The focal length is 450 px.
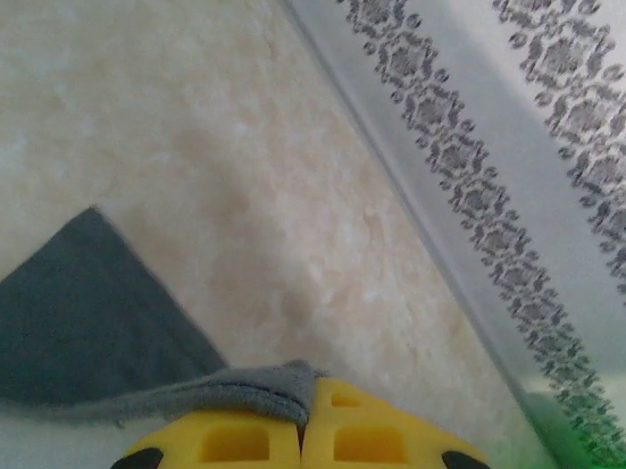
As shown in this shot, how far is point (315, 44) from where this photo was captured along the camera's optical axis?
485 mm

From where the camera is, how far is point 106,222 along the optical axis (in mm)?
311

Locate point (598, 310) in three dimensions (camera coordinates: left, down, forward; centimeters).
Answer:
(-33.6, 9.0, 53.2)

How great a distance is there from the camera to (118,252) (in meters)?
0.313

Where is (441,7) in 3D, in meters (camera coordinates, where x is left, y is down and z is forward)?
(-0.118, -0.209, 0.415)

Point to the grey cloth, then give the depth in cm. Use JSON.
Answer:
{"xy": [227, 401], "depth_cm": 7.6}

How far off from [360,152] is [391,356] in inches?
8.97

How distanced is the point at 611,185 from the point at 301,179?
0.298 m

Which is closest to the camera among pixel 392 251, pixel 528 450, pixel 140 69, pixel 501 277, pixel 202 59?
pixel 140 69

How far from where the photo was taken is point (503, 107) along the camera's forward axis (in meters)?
0.443

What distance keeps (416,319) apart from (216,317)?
0.264 m

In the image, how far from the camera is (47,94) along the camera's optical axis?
0.298m

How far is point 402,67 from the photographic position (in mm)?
470

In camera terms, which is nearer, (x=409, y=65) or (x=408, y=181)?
(x=409, y=65)

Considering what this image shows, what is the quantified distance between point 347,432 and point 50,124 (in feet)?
1.018

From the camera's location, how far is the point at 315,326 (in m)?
0.424

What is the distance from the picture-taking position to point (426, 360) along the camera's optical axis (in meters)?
0.530

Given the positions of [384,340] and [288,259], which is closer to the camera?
[288,259]
